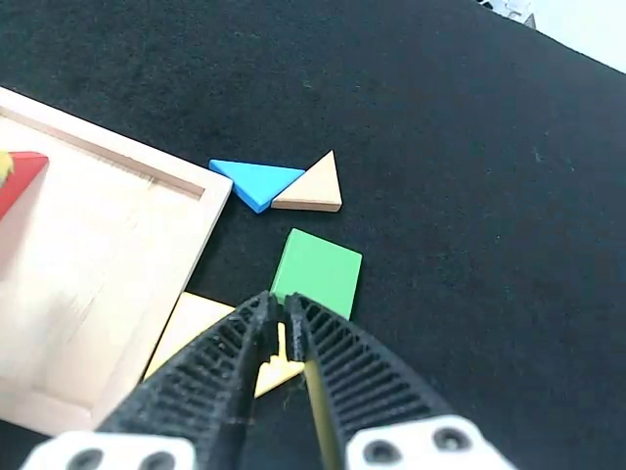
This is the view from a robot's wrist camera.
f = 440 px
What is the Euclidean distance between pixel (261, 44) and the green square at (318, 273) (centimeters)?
14.6
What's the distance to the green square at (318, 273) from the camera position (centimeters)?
18.8
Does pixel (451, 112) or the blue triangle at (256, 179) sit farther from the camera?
pixel (451, 112)
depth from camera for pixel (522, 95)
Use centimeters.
30.3
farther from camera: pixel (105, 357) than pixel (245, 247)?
no
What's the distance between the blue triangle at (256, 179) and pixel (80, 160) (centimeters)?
7.6
